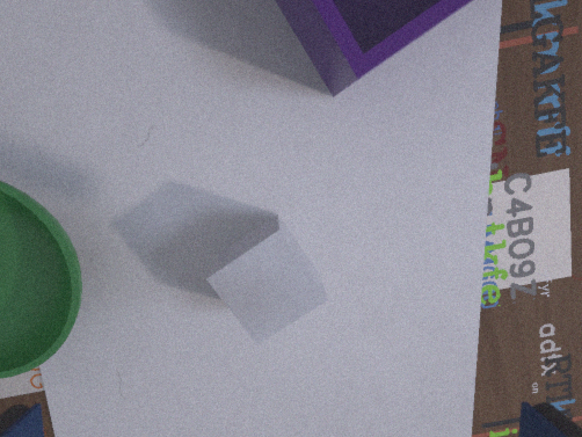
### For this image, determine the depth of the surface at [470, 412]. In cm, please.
The camera is 19.8 centimeters from the surface at [470, 412].

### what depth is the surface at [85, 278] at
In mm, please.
176 millimeters, roughly.

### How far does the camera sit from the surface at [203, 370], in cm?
Maybe 18.7 centimeters.

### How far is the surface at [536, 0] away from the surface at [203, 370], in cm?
It's about 21.4 centimeters.

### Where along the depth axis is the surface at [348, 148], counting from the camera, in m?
About 0.171 meters.

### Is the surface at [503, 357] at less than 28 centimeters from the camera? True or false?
True

